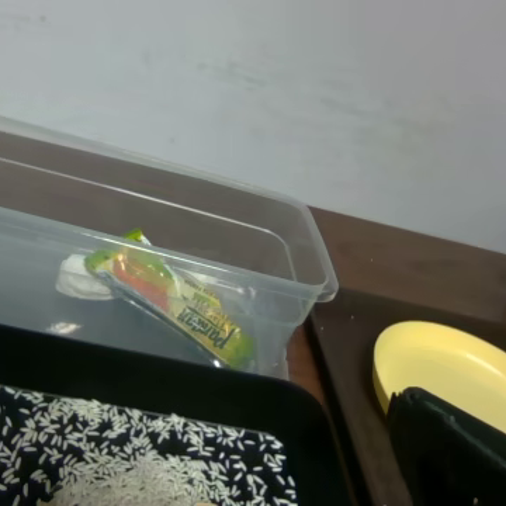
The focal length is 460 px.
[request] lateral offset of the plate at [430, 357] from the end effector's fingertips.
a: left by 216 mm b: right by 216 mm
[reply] b: right by 216 mm
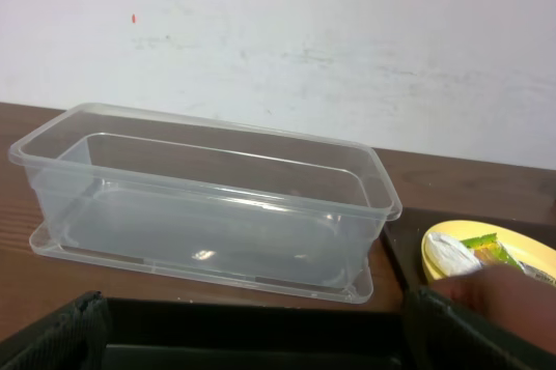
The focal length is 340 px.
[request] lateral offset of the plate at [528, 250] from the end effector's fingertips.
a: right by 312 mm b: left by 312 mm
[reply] a: right by 312 mm
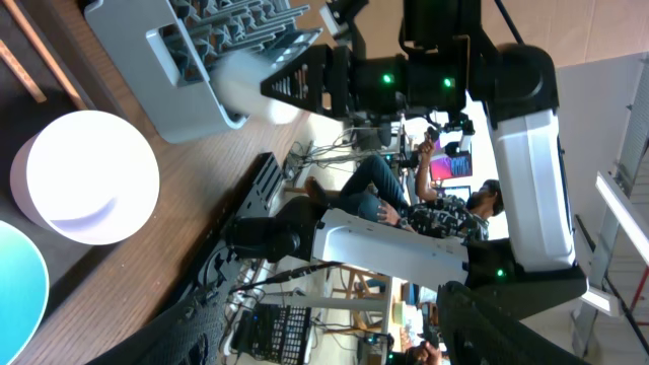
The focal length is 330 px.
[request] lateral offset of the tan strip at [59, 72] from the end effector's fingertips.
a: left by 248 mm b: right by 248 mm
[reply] a: left by 248 mm
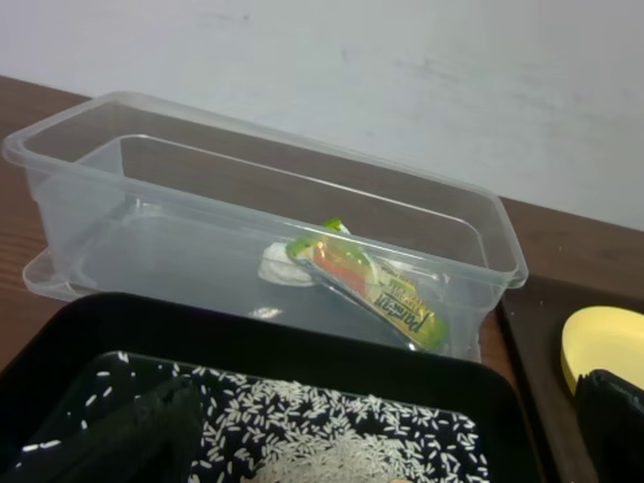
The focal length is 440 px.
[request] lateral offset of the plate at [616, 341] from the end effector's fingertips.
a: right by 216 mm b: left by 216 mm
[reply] a: right by 216 mm
